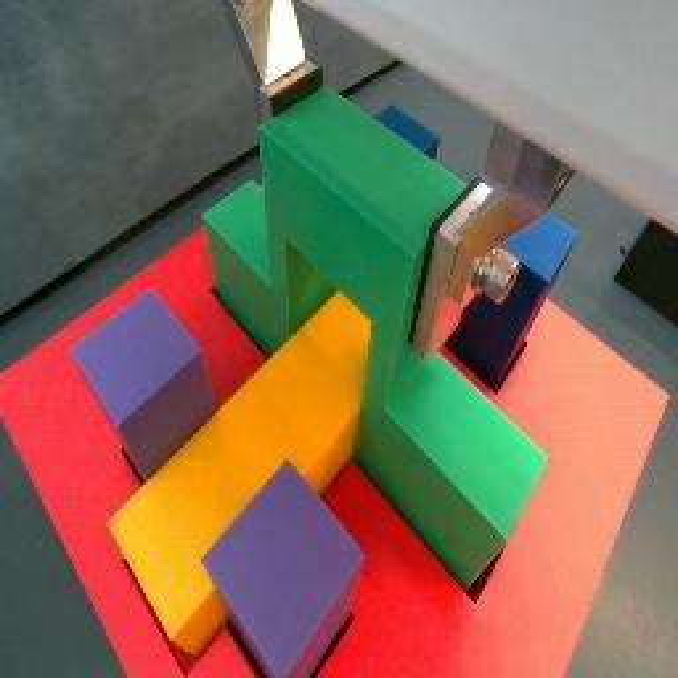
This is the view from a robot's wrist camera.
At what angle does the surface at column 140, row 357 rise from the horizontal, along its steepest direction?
1°.

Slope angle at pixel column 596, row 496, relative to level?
1°.

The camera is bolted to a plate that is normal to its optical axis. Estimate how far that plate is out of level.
39°.

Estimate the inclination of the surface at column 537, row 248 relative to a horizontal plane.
2°.

